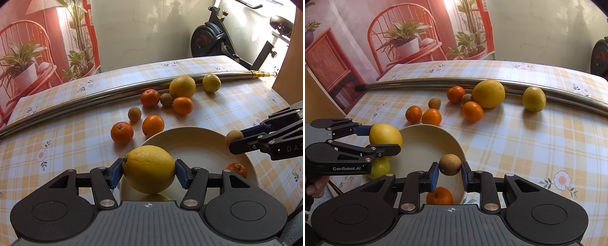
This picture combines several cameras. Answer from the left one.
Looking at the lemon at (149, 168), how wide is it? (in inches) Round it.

2

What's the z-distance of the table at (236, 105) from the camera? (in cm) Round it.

30

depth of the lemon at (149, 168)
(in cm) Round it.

12

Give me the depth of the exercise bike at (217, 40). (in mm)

897

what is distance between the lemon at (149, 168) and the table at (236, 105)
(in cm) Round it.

30

